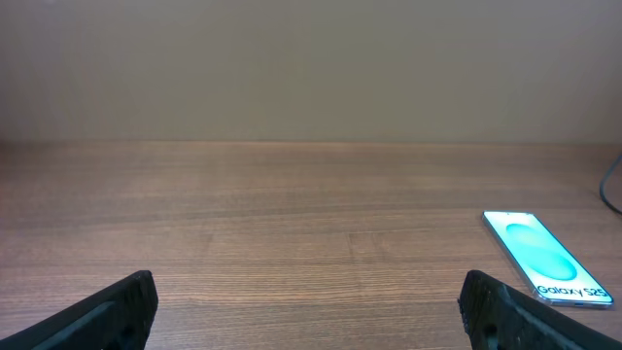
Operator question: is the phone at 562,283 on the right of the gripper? Yes
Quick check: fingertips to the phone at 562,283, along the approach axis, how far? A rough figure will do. 7 inches
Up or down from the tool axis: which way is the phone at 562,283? Down
